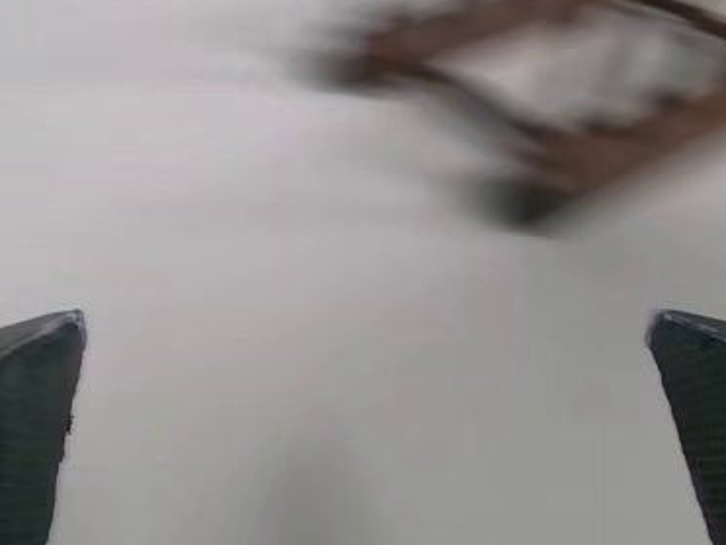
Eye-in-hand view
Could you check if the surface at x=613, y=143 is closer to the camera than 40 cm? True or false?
True

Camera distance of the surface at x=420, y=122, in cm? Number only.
27.8

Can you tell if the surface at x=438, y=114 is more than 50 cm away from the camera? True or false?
False

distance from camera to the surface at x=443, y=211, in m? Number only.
0.242

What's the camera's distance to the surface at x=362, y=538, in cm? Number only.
15.2

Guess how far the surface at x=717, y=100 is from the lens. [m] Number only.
0.284

